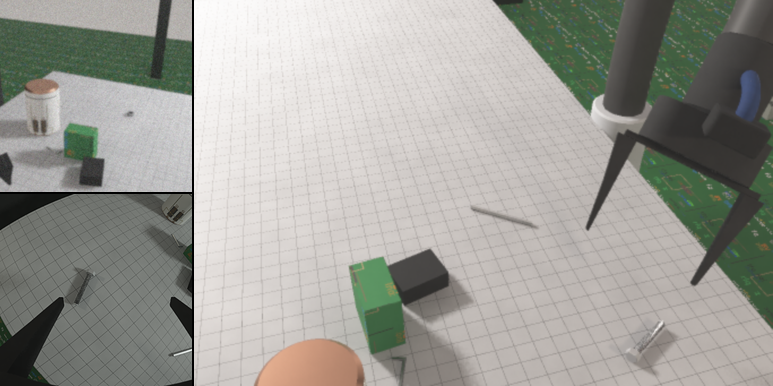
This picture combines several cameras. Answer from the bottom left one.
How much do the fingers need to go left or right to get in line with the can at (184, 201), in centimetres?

15.2 centimetres to the right

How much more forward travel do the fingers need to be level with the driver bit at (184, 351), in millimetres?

43 millimetres

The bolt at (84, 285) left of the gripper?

yes

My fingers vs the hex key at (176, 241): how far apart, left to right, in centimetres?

14.3 centimetres to the right

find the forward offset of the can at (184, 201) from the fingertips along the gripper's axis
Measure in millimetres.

165 millimetres

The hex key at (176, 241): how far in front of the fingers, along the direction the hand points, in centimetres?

18.4 centimetres

